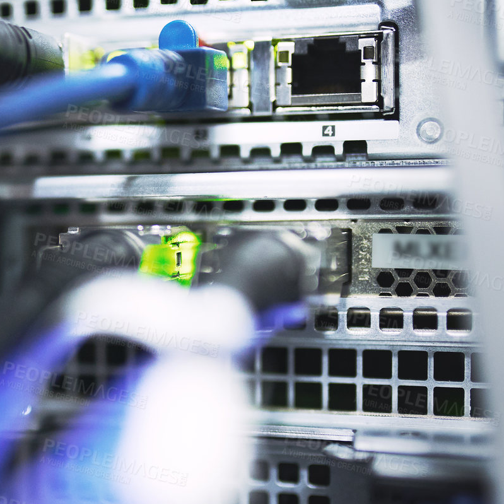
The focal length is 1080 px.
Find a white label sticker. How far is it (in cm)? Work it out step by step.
Position in the image: (419, 252)
Edge pixels: (373, 250), (464, 253)
Apparent size = sqrt((464 - 373)**2 + (253 - 250)**2) = 91 px
True size ~ 1.5 cm
Depth = focal length * true size / apparent size = 1080 * 1.5 / 91 = 17.8 cm
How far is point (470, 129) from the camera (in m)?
0.138
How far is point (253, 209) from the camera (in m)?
0.186
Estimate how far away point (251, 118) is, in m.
0.186
